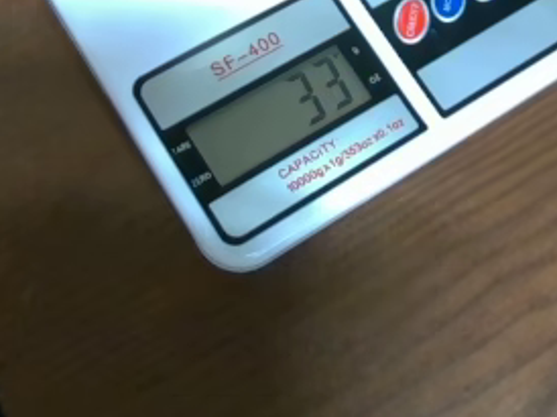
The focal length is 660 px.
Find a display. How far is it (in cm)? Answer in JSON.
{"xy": [297, 104], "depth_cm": 19.0}
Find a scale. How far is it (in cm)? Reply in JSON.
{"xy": [320, 15], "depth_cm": 19.7}
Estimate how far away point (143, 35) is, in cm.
19.0
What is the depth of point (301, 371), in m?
0.182
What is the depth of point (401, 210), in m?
0.199
